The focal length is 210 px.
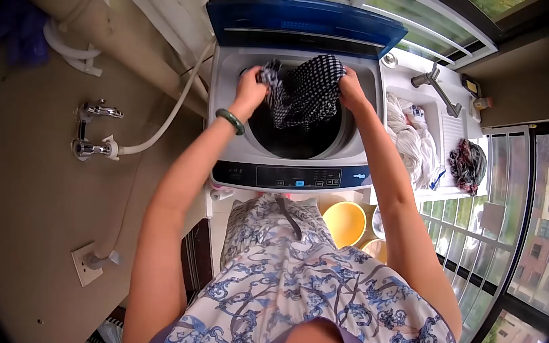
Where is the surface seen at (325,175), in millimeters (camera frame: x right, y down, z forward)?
(148, 12, 593)

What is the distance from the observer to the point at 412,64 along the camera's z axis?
686 millimetres

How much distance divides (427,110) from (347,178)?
641mm

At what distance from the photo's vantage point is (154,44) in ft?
1.439

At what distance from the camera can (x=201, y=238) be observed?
143.8 centimetres

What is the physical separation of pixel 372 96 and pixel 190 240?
4.957 ft

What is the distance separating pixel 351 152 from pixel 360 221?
3.007ft

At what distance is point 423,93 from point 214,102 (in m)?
0.851

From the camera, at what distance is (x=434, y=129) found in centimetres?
75.7

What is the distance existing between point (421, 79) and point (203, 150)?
0.822m

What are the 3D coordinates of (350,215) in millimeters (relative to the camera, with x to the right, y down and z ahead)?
(506, 295, 1322)

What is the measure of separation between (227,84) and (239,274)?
1.584ft

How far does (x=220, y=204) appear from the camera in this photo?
1.499m

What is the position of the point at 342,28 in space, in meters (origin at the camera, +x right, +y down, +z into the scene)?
(0.184, -0.386, 0.447)

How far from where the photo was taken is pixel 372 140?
1.279ft

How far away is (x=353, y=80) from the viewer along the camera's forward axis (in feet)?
1.336

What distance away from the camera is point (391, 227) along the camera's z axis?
0.321m

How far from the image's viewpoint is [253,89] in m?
0.378
